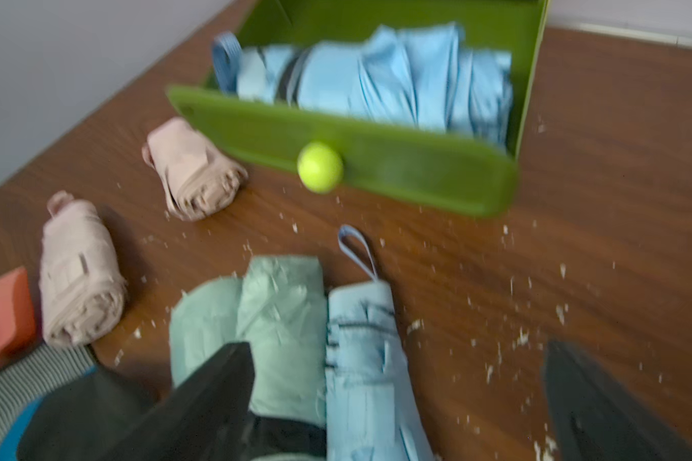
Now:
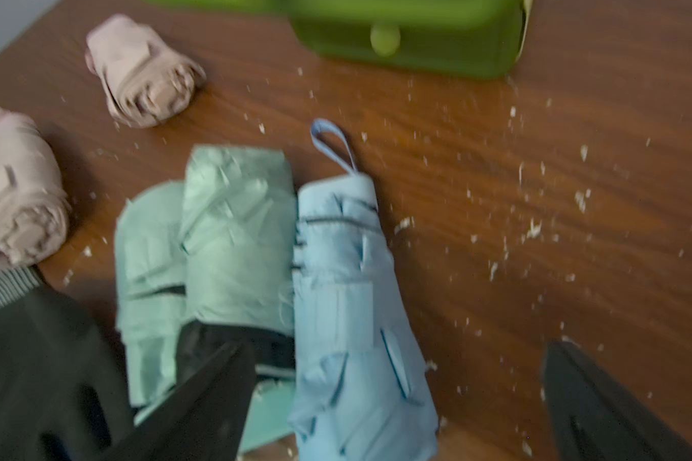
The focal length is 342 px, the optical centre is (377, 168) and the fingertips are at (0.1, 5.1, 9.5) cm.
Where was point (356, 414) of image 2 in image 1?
out of view
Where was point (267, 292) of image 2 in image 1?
[306, 388]
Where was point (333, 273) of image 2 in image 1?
[361, 374]
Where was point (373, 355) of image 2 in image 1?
[394, 450]
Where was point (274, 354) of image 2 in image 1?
[311, 445]
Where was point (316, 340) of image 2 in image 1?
[348, 434]
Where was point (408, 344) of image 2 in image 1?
[421, 441]
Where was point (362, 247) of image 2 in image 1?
[384, 351]
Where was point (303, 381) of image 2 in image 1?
out of view
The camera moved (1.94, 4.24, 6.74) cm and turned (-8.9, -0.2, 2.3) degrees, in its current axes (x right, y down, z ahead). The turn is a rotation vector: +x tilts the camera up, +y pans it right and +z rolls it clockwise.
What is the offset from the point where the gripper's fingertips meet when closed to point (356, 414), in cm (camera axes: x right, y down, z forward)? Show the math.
In image 1: out of view, so can't triangulate
Depth by eye ≈ 16.3 cm
Right of the camera ≈ -1.0 cm
Down from the camera ≈ 11.0 cm
Offset = (right, down, depth) − fingertips = (-1.0, 11.0, 16.3) − (0.1, 5.1, 9.5) = (-1.1, 5.9, 6.8) cm
If I closed now, would that point be between the fingertips? no
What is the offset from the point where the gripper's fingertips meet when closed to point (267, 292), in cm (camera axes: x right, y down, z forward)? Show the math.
In image 1: (306, 388)
Lens distortion: small
Without the rotation = (306, 388) rotated by (8.9, 0.2, -2.3) degrees = (320, 321)
Disparity in x = 320 − 267 = 53 px
Pixels from centre = 320 − 377 = -57 px
Depth = (focal length × move right − pixels from centre × move ahead) / disparity = (342 × 1.94 − (-57) × 6.74) / 53 = (663.48 − (-384.18)) / 53 = 1047.66 / 53 = 19.8 cm
Right of the camera ≈ -6.4 cm
Down from the camera ≈ 6.8 cm
Offset = (right, down, depth) − fingertips = (-6.4, 6.8, 19.8) − (0.1, 5.1, 9.5) = (-6.5, 1.7, 10.3) cm
If I closed now, would that point be between the fingertips? no
